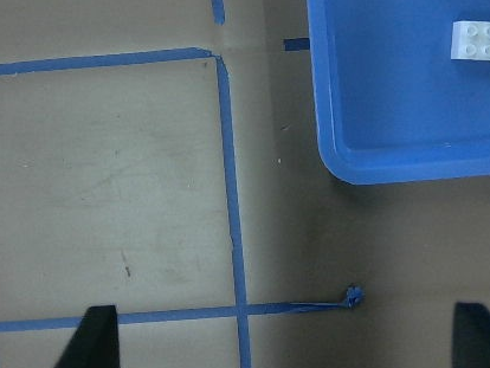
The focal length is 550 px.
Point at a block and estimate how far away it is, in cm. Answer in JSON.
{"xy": [475, 37], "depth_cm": 46.0}
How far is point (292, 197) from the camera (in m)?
0.498
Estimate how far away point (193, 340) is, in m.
0.513
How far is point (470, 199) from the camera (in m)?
0.494
